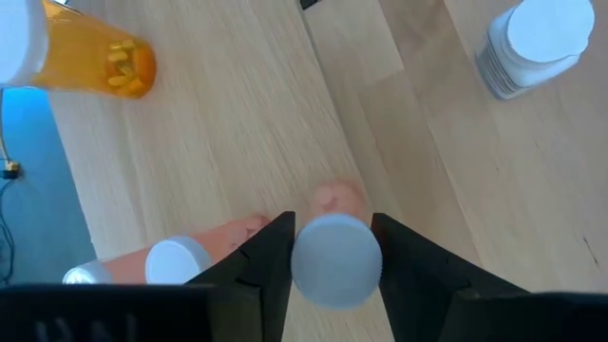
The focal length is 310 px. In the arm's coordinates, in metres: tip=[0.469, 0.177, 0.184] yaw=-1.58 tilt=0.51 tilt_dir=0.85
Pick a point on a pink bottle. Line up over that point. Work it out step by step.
Pink bottle: pixel (334, 256)
Spot straight below the gripper: (335, 227)
Offset right in the picture ≈ 0.006 m
Offset up in the picture ≈ -0.004 m
Picture right, in the arm's axes = (cos(yaw), sin(yaw)) = (cos(-1.58), sin(-1.58)) = (-0.009, -1.000)
Picture up, in the arm's axes = (-sin(yaw), cos(yaw)) = (1.000, -0.009)
Move = offset right × picture right + offset up × picture up = 0.006 × (-0.009, -1.000) + (-0.004) × (1.000, -0.009) = (-0.004, -0.006) m
Goal = tip + move = (0.469, 0.177) + (-0.004, -0.006) = (0.465, 0.171) m
Distance to move = √((-0.004)² + (-0.006)²) = 0.007 m
Lined up before the move (within 0.02 m)? 0.007 < 0.02, so yes
